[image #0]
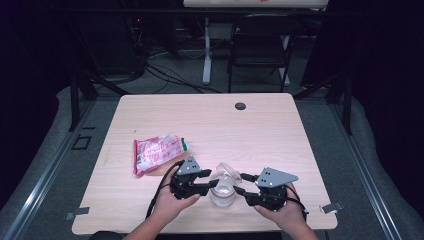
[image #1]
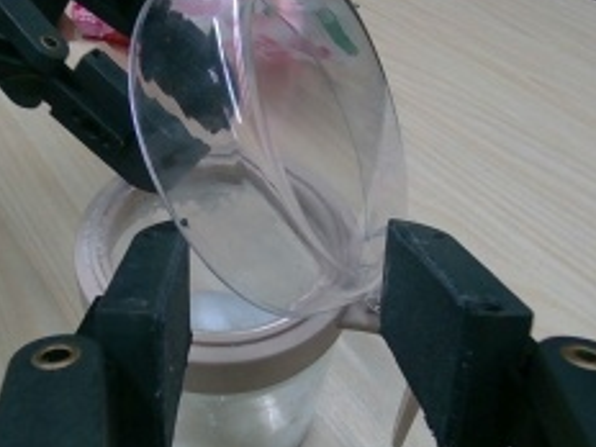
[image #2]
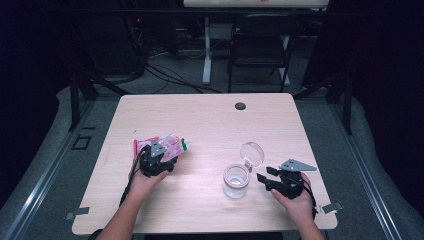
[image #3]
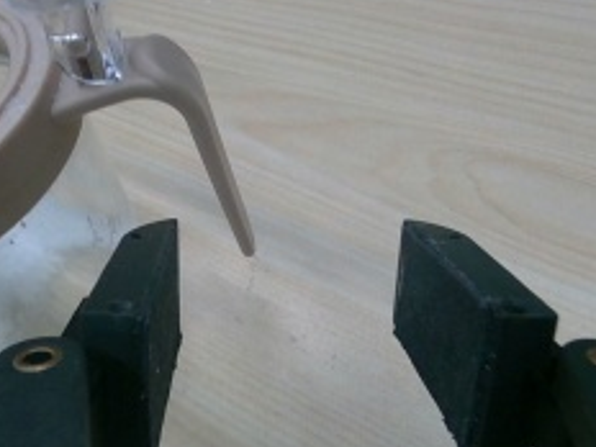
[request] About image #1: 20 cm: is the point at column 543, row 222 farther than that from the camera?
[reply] Yes.
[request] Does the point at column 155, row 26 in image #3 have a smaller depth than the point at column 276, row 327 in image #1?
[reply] No.
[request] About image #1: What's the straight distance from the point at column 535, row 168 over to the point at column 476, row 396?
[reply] About 30.0 cm.
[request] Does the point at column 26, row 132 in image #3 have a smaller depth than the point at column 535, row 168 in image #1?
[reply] Yes.
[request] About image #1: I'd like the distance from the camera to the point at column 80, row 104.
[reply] About 16.2 cm.
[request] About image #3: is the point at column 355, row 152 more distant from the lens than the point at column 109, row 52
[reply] Yes.
